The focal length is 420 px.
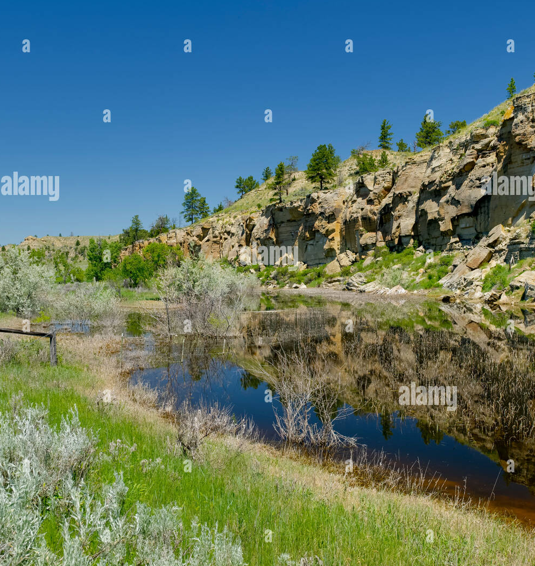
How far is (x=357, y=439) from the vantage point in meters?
9.27

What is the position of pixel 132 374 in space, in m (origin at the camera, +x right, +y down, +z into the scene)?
(-4.80, 3.23, 15.02)

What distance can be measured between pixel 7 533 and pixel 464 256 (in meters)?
45.8

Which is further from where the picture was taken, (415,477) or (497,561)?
(415,477)

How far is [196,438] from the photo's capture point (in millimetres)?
6769

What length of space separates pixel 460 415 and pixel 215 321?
15.2 metres

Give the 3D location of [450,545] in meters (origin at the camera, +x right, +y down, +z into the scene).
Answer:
(1.83, 2.62, 4.21)

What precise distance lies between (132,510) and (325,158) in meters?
74.2

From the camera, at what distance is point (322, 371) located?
13008 millimetres

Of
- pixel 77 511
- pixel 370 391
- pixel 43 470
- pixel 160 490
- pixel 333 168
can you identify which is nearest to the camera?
pixel 77 511

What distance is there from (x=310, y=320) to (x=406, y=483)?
18.6 metres

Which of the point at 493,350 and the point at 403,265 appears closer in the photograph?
the point at 493,350

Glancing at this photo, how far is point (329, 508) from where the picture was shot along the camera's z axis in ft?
16.5

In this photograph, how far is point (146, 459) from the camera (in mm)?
5767

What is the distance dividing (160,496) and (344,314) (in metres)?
25.8

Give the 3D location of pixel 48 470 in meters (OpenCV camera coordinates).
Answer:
(-2.12, 1.81, 4.10)

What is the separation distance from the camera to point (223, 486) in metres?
5.29

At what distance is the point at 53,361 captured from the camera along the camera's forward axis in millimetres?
12235

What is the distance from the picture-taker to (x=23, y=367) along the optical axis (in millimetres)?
11158

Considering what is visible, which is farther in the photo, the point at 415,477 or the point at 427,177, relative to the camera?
the point at 427,177

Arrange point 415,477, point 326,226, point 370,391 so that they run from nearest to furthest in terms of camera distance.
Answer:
point 415,477
point 370,391
point 326,226

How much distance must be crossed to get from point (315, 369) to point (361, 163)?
213 ft

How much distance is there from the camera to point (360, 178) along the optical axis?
63.5 meters
